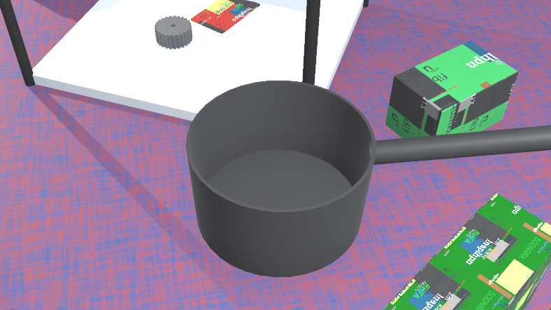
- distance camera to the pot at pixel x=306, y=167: 685 mm.
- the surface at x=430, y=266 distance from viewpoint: 483 mm.
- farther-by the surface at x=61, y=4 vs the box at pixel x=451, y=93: 234 mm.
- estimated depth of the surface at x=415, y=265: 604 mm.
